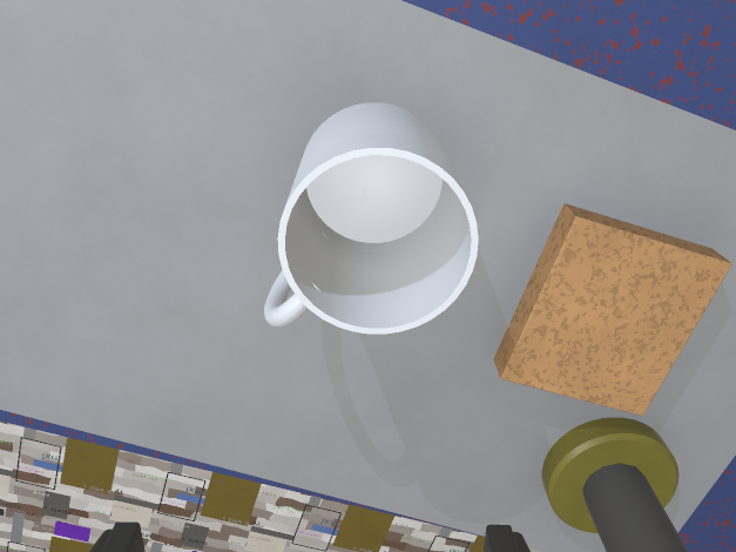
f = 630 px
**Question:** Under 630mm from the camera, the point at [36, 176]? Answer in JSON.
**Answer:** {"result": true}

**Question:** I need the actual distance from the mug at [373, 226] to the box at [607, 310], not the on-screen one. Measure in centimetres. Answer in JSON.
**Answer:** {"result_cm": 14.7}

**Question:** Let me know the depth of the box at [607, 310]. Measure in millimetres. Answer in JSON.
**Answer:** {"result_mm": 374}

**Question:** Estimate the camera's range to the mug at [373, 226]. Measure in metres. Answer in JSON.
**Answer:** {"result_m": 0.373}

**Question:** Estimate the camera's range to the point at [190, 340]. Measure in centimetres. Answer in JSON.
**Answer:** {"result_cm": 40.8}

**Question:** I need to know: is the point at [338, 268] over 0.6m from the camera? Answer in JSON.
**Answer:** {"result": false}

